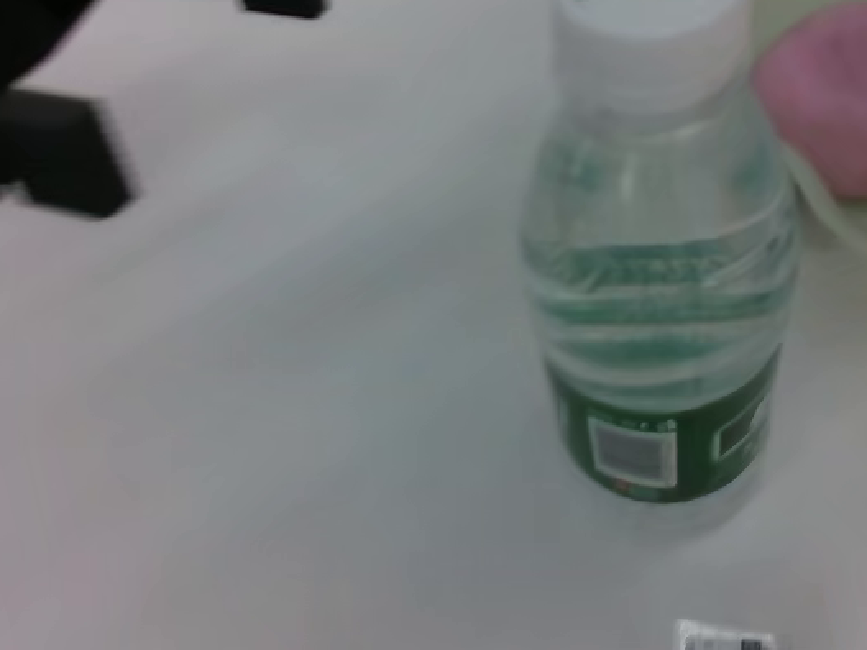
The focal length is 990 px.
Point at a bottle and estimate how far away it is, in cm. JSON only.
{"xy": [662, 225], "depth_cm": 18.6}
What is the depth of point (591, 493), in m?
0.297
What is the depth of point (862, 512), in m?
0.284
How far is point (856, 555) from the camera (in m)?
0.278
